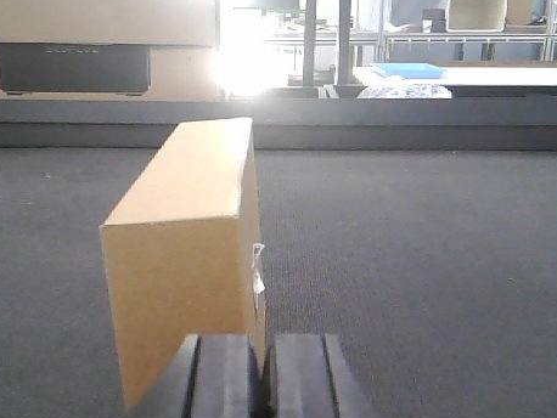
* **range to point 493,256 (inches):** 22.8
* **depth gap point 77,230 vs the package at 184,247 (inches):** 15.5
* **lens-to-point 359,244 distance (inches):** 23.7
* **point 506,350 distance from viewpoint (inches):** 16.9
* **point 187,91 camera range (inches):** 38.1
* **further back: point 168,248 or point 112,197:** point 112,197
